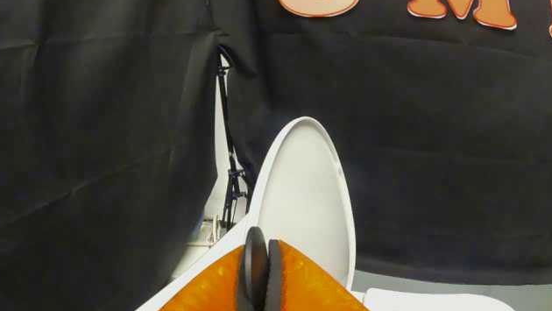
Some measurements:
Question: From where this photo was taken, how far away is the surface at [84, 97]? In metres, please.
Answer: 0.606 metres

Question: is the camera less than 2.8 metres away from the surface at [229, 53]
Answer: yes

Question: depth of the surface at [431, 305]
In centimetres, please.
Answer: 45.9 centimetres

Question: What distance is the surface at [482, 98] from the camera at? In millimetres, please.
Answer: 764 millimetres

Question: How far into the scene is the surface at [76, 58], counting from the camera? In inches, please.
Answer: 22.0 inches

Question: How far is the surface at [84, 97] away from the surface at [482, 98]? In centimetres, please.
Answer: 119.8 centimetres

